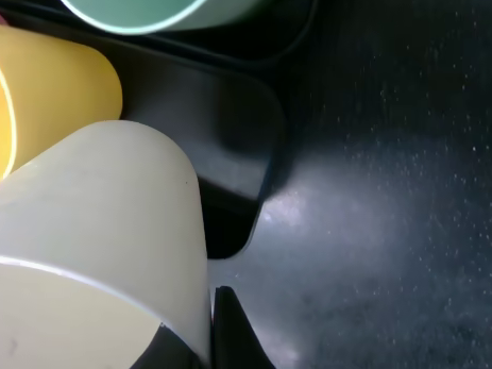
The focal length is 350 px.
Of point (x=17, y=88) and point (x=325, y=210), point (x=325, y=210) is lower.
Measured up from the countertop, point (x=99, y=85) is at 0.03m.
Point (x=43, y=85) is 0.07m above the countertop.
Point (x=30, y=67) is 0.07m above the countertop.
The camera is 0.18m above the countertop.
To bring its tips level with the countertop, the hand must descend 0.10m.
